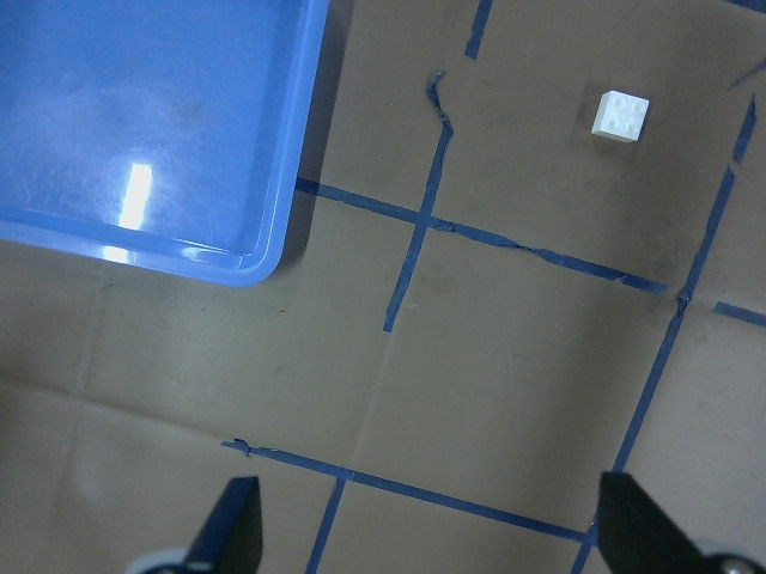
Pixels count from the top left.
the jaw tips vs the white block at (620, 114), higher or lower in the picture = lower
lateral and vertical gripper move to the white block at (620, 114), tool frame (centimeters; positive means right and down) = [17.1, -16.8]
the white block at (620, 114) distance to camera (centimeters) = 43.3
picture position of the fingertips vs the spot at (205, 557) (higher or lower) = higher
